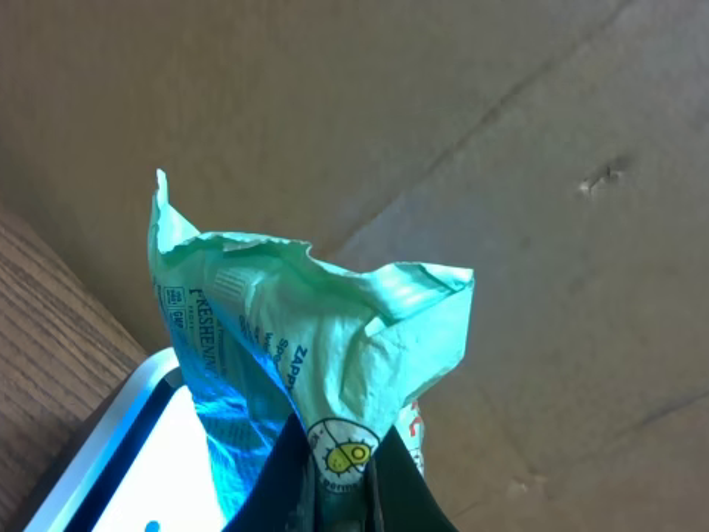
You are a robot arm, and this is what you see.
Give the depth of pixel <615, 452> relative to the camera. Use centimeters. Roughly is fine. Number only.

21

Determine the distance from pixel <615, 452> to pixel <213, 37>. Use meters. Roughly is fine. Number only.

0.26

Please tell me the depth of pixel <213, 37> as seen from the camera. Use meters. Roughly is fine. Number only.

0.21

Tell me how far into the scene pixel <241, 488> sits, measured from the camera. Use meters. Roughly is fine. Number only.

0.12

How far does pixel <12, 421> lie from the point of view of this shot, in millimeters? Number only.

190

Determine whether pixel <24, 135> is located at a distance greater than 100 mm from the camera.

yes

